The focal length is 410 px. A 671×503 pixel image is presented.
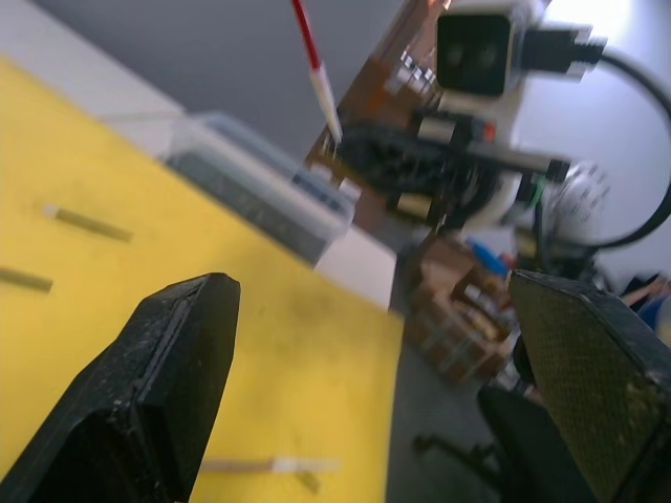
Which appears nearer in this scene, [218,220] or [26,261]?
[26,261]

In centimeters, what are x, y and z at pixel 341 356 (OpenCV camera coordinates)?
(0.6, 8.4, 32.7)

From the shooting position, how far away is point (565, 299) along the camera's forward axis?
0.257 feet

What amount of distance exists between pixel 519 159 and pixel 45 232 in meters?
0.274

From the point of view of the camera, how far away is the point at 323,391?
28.1 cm

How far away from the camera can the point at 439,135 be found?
214mm

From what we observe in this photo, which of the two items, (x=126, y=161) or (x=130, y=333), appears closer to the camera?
(x=130, y=333)

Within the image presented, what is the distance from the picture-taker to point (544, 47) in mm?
189

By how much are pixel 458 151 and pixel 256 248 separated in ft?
0.761

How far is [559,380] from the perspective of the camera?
79 mm

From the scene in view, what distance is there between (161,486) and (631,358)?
73 mm

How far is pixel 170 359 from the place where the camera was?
0.062m

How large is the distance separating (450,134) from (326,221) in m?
0.234

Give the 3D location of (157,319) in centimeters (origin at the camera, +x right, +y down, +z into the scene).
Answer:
(-3.0, 1.2, 7.1)

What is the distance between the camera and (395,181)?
0.717 ft

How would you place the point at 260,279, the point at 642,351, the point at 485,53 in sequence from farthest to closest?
the point at 260,279
the point at 485,53
the point at 642,351

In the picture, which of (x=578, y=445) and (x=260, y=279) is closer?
(x=578, y=445)

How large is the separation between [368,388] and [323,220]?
18.6cm

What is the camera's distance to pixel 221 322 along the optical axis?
0.086 m

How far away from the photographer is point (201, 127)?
1.477 ft

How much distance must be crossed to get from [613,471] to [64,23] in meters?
0.832

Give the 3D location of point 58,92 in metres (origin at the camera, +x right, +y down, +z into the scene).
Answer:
(-0.296, -0.170, 0.442)

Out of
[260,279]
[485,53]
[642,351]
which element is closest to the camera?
[642,351]
